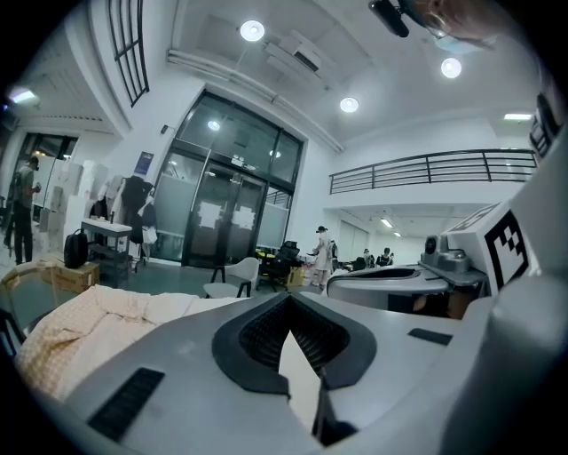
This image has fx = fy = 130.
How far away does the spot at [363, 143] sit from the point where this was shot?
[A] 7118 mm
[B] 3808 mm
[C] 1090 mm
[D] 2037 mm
[B]

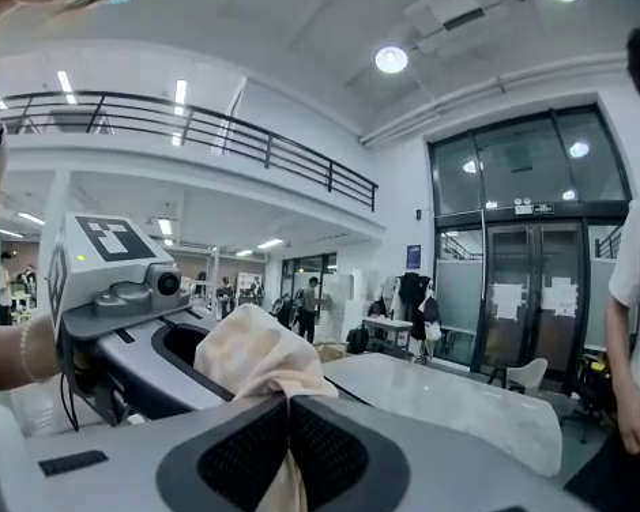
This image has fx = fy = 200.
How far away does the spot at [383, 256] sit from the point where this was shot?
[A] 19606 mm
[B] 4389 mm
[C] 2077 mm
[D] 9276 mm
[B]

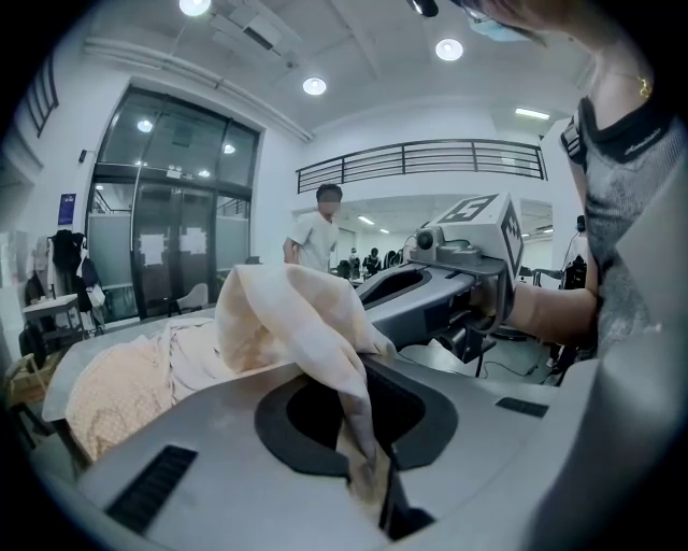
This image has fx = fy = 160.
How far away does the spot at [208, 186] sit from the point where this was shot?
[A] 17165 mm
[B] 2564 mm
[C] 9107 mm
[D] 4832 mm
[B]

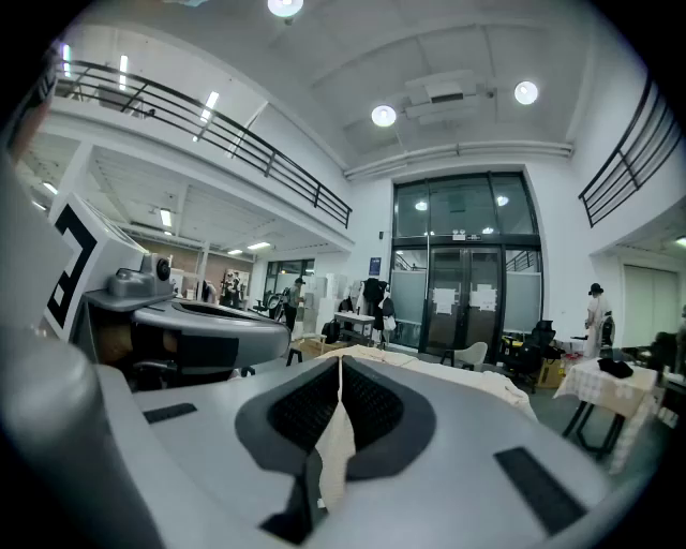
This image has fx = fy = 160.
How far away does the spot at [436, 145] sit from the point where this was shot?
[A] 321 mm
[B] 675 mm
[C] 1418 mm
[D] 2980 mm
[D]

